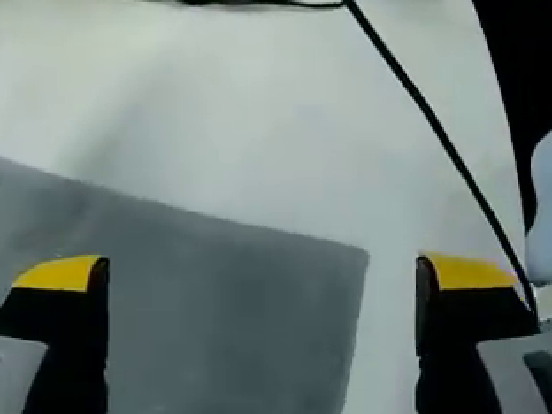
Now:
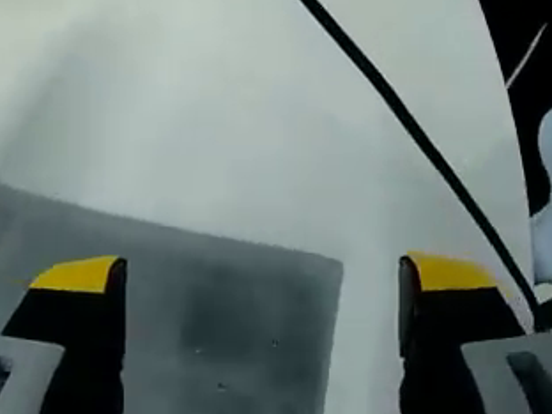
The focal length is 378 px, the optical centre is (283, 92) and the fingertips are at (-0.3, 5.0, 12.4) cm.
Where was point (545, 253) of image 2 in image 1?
[538, 257]
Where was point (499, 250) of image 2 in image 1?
[509, 254]
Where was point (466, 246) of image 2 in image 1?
[482, 249]
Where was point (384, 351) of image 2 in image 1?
[402, 346]
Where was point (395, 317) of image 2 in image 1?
[412, 314]
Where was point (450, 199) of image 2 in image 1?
[471, 203]
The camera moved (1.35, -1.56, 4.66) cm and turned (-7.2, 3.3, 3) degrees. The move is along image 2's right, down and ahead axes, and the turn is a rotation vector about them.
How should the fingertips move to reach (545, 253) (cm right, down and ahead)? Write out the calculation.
Same point in image 1: (538, 257)
Lens distortion: large, but it has little effect on this depth
With the camera's turn undone = (538, 257) rotated by (7.2, -3.3, -3) degrees = (504, 187)
Shift in y = 187 - 253 = -66 px
Pixels from centre = 187 - 92 = 95 px
Depth = (focal length * move down - pixels from centre * move ahead) / shift = (378 * (-1.56) - 95 * 4.66) / (-66) = (-589.68 - 442.7) / (-66) = -1032.38 / (-66) = 15.6 cm
Right of the camera ~ 14.5 cm
Down from the camera ~ 8.9 cm
Offset = (right, down, depth) - fingertips = (14.5, 8.9, 15.6) - (-0.3, 5.0, 12.4) = (14.8, 3.9, 3.2) cm
Between the fingers? no
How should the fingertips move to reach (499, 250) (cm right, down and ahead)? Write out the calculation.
Same point in image 1: (509, 254)
Lens distortion: large, but it has little effect on this depth
With the camera's turn undone = (509, 254) rotated by (7.2, -3.3, -3) degrees = (478, 186)
Shift in y = 186 - 250 = -64 px
Pixels from centre = 186 - 92 = 94 px
Depth = (focal length * move down - pixels from centre * move ahead) / shift = (378 * (-1.56) - 94 * 4.66) / (-64) = (-589.68 - 438.04) / (-64) = -1027.72 / (-64) = 16.1 cm
Right of the camera ~ 11.4 cm
Down from the camera ~ 8.3 cm
Offset = (right, down, depth) - fingertips = (11.4, 8.3, 16.1) - (-0.3, 5.0, 12.4) = (11.7, 3.3, 3.7) cm
Between the fingers? no
